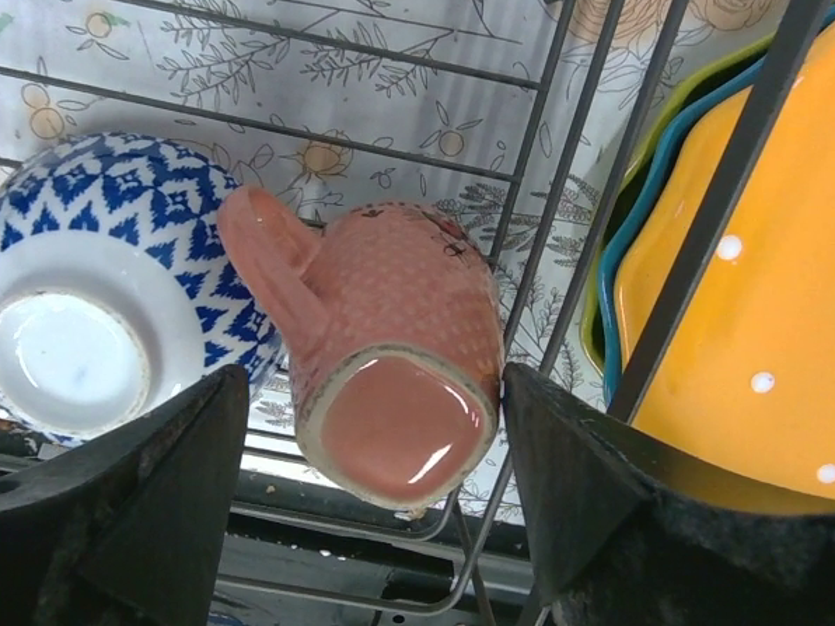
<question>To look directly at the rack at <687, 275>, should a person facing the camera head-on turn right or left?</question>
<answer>left</answer>
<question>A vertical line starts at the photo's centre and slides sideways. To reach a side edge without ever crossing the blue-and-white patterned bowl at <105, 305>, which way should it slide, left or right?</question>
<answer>right</answer>
